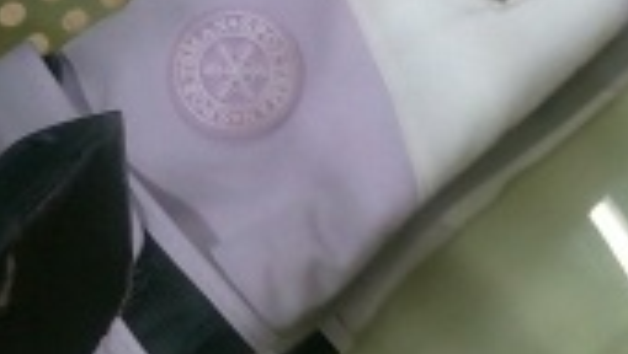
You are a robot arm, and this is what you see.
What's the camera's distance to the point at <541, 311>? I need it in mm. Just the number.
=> 212
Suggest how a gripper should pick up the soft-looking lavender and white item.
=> Pinch a loose edge or fold gently and lift slowly so it doesn't slip or snag.
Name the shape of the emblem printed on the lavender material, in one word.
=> Circle
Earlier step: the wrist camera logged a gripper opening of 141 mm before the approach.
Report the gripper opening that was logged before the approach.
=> 141 mm
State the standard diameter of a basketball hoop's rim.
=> A standard basketball rim is 18 inches, or about 46 cm, in diameter.
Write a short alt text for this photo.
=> A blurry close-up of a lavender and white item with a round emblem, beside a shiny greenish surface.
